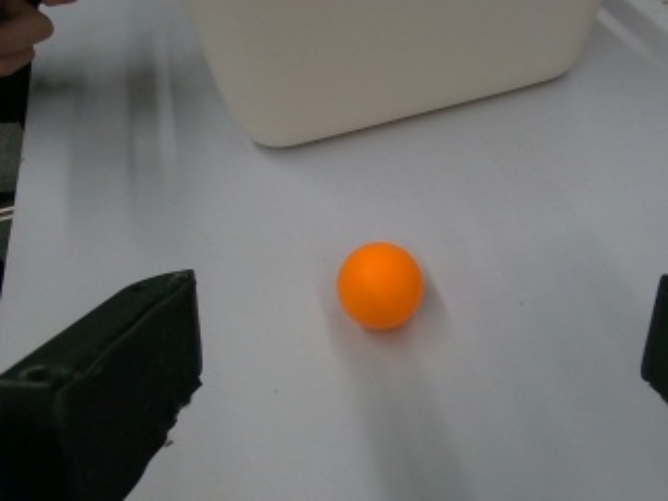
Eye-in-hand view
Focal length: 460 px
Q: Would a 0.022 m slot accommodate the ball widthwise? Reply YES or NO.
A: NO.
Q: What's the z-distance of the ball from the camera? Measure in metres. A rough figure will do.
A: 0.20 m.
